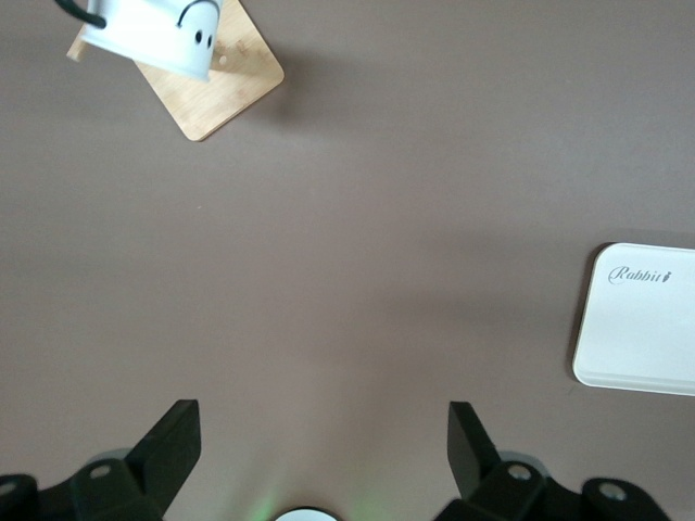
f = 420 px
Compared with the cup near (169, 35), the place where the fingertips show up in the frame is lower.
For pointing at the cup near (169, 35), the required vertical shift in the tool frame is up.
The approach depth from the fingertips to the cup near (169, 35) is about 16.8 cm.
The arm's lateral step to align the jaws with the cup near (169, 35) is 12.6 cm left.
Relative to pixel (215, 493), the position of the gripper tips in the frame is higher.
